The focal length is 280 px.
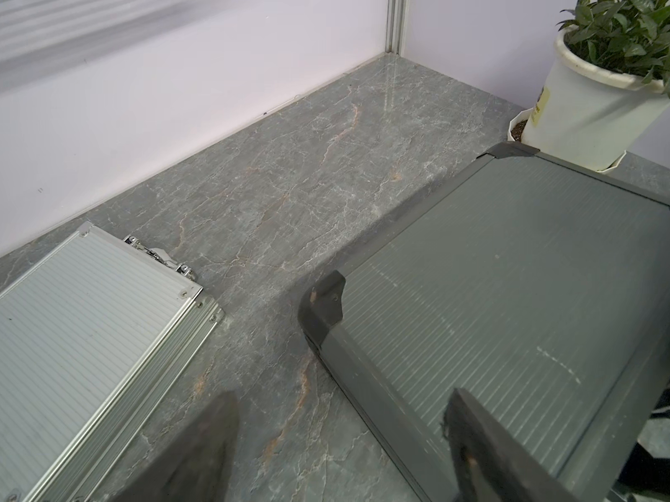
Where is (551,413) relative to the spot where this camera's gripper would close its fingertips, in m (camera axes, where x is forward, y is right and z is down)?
(0.082, 0.136, 0.047)

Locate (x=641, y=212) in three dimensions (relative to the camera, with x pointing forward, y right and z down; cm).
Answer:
(26.1, 28.5, -3.4)

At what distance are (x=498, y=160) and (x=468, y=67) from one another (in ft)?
1.404

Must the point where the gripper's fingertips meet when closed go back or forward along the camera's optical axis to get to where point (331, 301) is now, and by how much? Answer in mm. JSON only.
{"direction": "forward", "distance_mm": 138}

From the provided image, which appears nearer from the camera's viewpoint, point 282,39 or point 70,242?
point 70,242

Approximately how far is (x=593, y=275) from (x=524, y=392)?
118mm

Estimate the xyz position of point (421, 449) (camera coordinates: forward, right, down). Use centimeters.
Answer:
(17.2, 5.3, 11.2)

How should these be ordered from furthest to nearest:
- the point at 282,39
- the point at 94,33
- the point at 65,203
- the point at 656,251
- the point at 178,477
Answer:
1. the point at 282,39
2. the point at 65,203
3. the point at 94,33
4. the point at 656,251
5. the point at 178,477

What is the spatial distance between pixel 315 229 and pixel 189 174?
0.860 ft

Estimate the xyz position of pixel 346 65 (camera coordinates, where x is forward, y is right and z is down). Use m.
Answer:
(0.681, 0.029, -0.423)

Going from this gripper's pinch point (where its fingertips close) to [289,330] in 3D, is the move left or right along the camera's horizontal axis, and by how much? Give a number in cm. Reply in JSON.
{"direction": "left", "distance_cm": 5.3}

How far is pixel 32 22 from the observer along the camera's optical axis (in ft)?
1.138

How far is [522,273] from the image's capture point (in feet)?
0.781

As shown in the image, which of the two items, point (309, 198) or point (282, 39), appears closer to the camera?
point (309, 198)

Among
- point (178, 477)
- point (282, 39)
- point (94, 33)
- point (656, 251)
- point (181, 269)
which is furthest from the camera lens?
point (282, 39)

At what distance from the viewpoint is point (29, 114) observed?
38.7cm

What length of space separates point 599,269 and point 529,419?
13.9cm

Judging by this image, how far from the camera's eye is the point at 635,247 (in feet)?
0.792

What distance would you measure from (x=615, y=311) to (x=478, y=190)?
0.471 feet

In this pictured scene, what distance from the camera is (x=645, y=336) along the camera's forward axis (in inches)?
7.88

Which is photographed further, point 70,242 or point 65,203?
point 65,203

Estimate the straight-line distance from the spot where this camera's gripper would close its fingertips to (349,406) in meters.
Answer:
0.214

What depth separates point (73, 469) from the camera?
0.232 metres

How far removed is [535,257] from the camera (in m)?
0.245

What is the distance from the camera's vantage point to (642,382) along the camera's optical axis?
0.600 feet

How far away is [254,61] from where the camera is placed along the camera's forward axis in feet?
1.770

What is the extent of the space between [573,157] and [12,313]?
0.723 meters
